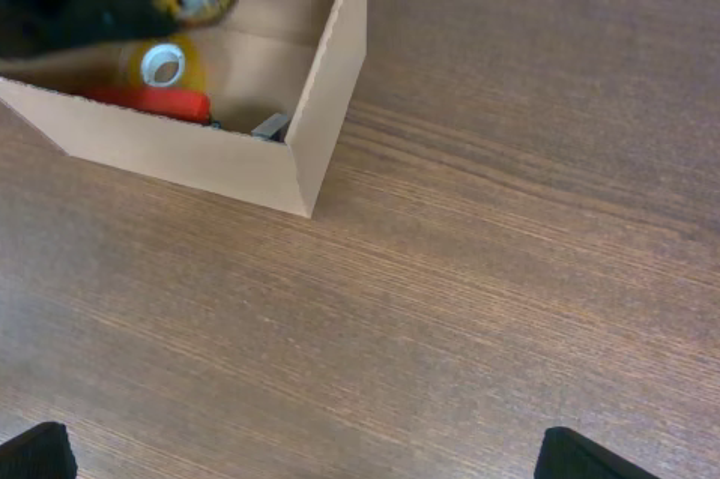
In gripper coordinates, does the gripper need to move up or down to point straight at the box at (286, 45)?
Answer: Up.
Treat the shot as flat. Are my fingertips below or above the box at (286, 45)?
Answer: Below.
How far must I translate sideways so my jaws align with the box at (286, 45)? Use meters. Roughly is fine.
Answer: Left by 0.02 m.
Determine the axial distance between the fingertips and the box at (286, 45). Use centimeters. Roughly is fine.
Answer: 33 cm.
